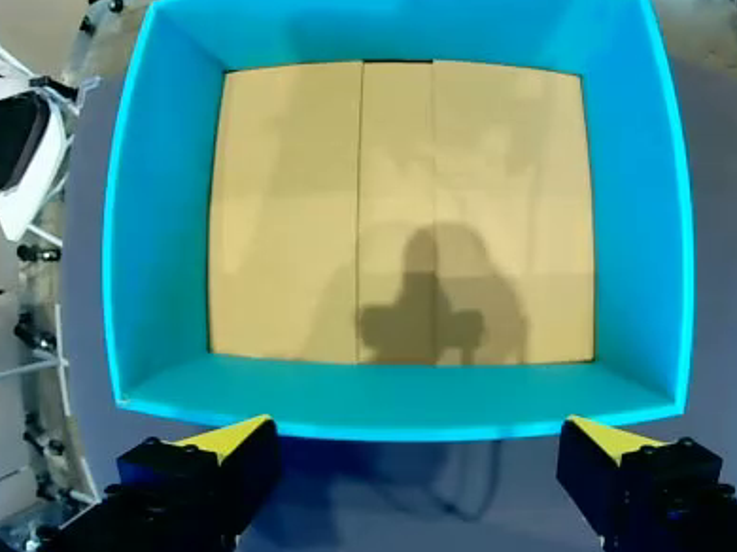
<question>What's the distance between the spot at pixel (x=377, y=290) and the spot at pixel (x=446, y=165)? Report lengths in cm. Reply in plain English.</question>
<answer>Somewhere around 12.3 cm.</answer>
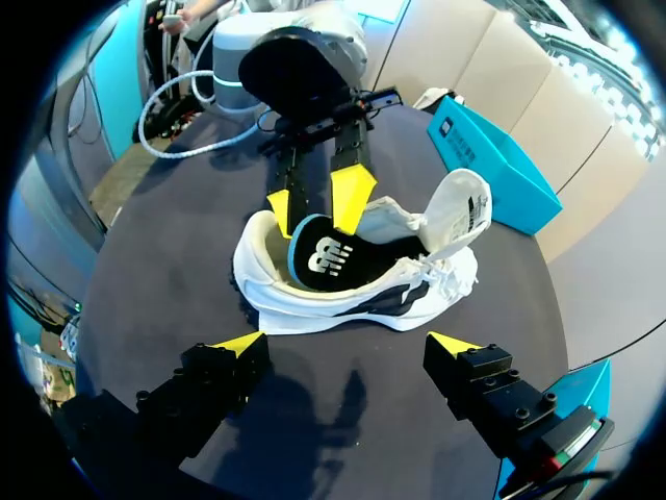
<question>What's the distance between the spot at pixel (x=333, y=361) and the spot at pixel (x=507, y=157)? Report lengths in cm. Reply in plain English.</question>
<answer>Somewhere around 80.4 cm.</answer>
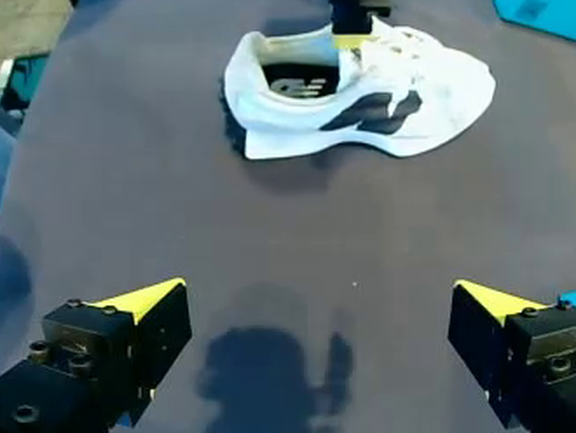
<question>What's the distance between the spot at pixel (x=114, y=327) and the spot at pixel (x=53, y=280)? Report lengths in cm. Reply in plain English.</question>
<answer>Somewhere around 32.0 cm.</answer>
